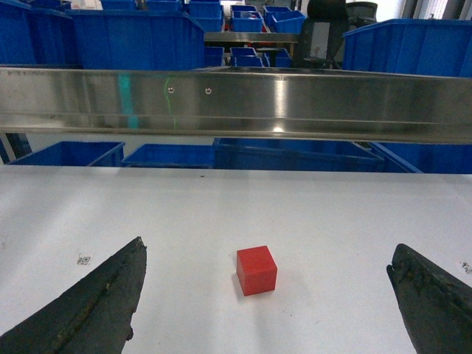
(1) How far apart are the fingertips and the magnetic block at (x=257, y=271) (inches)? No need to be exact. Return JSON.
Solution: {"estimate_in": 8}
